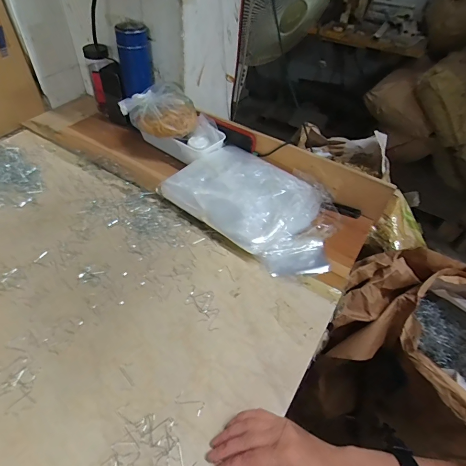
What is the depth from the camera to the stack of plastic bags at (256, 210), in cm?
62.6
